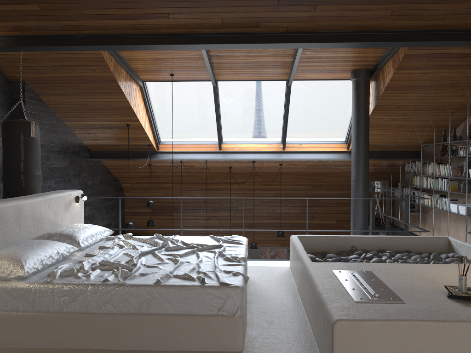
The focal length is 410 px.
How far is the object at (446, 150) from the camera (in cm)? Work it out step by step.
Endpoints: (440, 150), (457, 150)
Real size ≈ 30.4 cm
Size in pixels = 457 - 440 = 17 px
Distance = focal length · real size / size in pixels = 410 · 30.4 / 17 = 733.2 cm
